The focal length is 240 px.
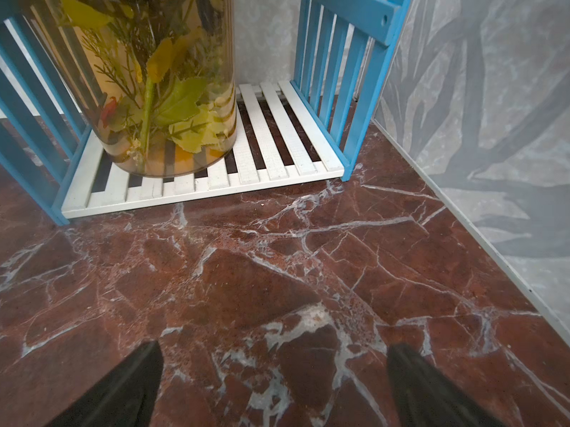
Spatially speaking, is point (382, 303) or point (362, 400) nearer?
point (362, 400)

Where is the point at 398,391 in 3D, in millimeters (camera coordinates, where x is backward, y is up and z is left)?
(-90, -61, -41)

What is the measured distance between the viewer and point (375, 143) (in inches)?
13.03

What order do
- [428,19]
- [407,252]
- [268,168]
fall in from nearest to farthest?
[407,252]
[268,168]
[428,19]

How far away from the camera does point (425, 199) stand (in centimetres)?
27.1

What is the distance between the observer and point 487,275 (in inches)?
8.56

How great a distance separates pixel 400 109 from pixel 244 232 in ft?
1.14

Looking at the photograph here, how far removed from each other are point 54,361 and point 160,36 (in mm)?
215

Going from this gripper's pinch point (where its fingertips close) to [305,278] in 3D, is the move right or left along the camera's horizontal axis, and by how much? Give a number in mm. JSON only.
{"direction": "right", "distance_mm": 21}

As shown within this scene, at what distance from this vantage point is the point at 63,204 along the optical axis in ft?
0.67

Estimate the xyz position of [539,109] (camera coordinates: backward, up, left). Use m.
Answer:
(-0.245, 0.094, -0.244)

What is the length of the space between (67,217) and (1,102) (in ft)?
0.30

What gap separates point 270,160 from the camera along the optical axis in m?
0.27

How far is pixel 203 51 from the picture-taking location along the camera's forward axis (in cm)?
18.1

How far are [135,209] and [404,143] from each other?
1.326ft

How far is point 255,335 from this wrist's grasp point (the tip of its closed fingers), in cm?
8.2

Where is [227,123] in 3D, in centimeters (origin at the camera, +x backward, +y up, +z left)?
(-24.2, 8.5, 5.9)

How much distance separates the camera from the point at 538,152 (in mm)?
249

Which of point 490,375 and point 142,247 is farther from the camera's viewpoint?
point 142,247

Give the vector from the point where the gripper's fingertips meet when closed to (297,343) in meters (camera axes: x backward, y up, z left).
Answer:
(-0.074, -0.034, -0.013)

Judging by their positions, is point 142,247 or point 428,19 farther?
point 428,19

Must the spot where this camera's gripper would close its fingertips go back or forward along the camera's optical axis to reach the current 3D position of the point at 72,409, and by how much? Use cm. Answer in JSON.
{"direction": "back", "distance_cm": 3.6}

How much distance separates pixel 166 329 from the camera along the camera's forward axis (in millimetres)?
166

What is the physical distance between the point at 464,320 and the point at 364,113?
178 millimetres

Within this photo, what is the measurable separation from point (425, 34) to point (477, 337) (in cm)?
36.4

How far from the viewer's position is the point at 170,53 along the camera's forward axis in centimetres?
17.2

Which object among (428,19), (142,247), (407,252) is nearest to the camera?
(142,247)
